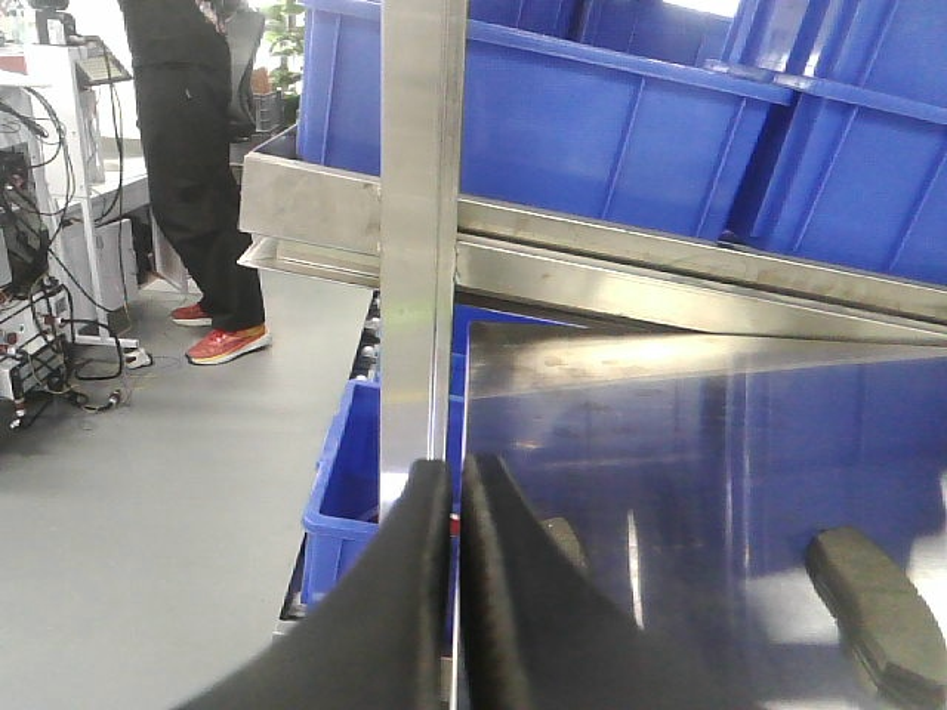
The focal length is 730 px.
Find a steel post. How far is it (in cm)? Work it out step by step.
Location: (423, 221)
Edge pixels: (380, 255), (454, 256)
Size in pixels = sqrt((454 - 380)^2 + (256 - 255)^2) = 74 px
Actual size ≈ 6.2 cm
Depth = focal length * actual size / size in pixels = 730 * 6.2 / 74 = 61.2 cm
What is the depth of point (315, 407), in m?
2.19
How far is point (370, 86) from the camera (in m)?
0.67
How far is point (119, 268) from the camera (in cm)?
246.0
